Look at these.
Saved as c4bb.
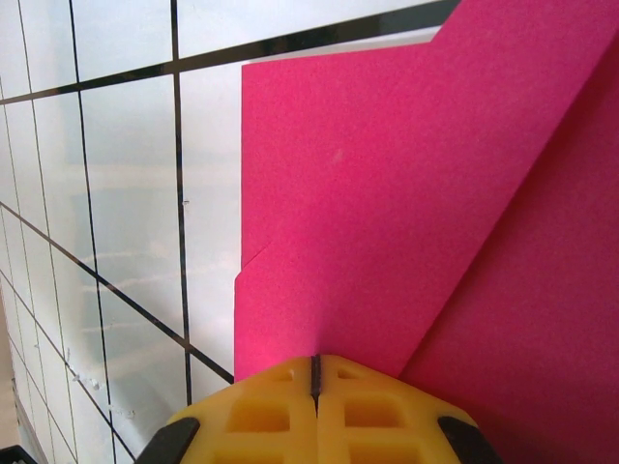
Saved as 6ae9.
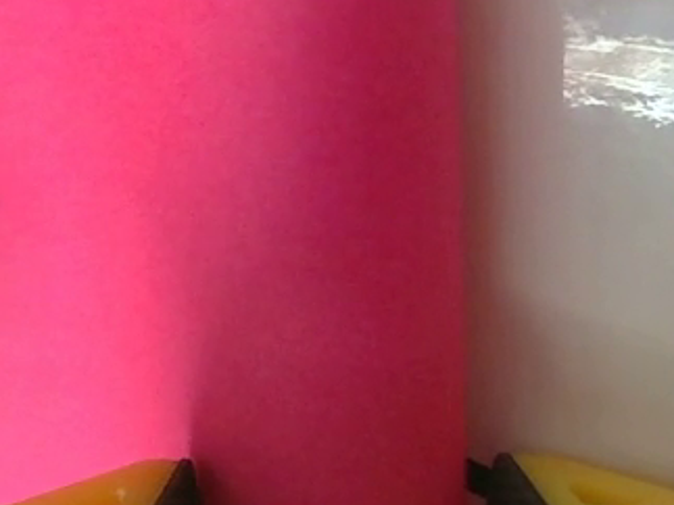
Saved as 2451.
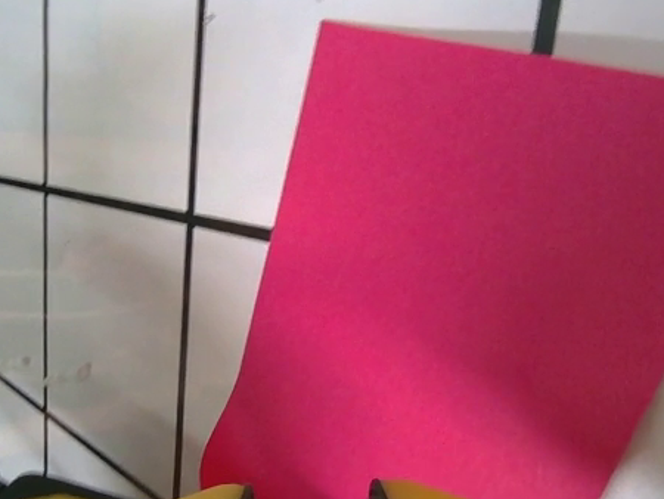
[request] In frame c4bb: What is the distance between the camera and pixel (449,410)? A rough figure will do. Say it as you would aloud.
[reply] six centimetres
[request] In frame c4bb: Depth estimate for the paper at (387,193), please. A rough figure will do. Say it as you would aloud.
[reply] seven centimetres
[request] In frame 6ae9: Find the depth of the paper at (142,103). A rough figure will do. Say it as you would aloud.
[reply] nine centimetres
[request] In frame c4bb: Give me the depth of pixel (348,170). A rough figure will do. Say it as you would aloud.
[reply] eight centimetres
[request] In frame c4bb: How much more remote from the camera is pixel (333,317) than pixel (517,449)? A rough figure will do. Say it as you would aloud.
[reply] two centimetres
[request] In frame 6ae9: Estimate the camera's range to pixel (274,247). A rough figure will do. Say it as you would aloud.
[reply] eight centimetres
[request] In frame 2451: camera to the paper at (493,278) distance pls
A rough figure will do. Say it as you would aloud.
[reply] twelve centimetres
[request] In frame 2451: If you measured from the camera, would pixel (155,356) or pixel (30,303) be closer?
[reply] pixel (155,356)
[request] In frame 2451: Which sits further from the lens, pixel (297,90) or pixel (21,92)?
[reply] pixel (21,92)
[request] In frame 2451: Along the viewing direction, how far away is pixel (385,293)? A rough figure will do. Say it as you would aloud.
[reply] thirteen centimetres
